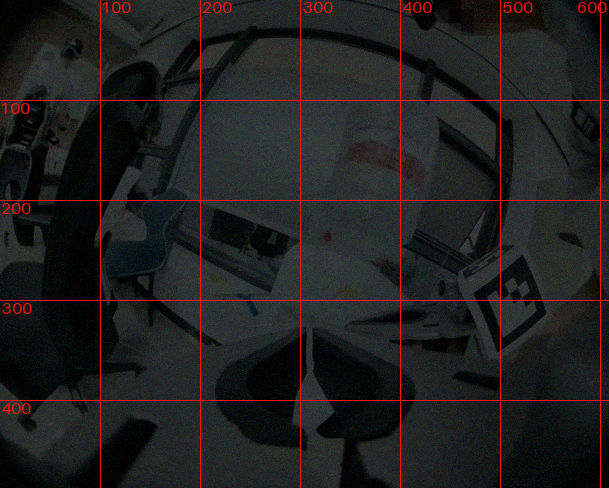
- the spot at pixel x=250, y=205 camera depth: 1070 millimetres
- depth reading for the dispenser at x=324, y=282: 299 millimetres
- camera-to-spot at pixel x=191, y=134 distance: 1072 millimetres
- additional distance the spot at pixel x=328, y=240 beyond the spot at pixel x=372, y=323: 223 millimetres
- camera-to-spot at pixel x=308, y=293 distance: 305 millimetres
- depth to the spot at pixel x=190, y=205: 1241 millimetres
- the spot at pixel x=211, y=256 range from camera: 1080 millimetres
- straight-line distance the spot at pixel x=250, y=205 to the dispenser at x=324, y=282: 940 millimetres
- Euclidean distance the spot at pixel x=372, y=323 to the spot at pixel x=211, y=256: 1197 millimetres
